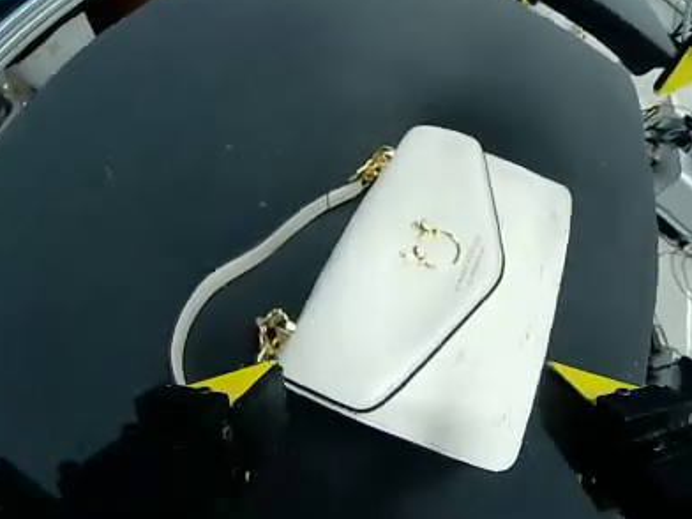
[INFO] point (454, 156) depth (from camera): 23.6 cm
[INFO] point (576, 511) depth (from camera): 19.7 cm
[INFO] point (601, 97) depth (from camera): 40.4 cm
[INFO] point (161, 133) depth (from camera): 28.0 cm
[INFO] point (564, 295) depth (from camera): 26.8 cm
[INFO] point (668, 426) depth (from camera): 5.1 cm
